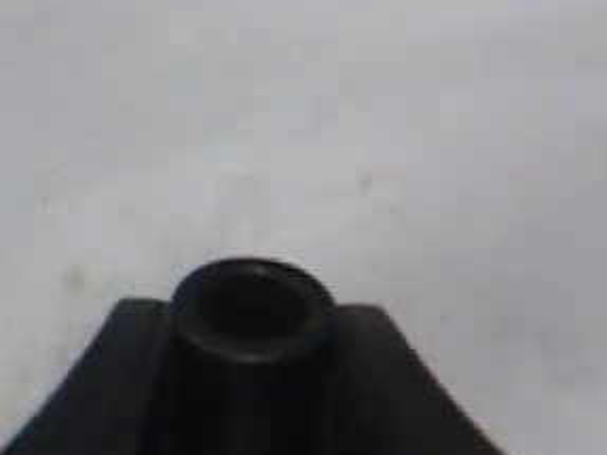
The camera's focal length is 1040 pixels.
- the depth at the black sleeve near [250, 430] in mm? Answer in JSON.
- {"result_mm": 106}
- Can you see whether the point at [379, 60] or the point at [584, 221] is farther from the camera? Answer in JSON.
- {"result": "point at [379, 60]"}
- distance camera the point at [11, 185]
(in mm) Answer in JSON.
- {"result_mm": 460}
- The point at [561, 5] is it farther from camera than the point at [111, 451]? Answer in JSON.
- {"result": true}
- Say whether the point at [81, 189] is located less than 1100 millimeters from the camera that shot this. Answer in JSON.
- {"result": true}
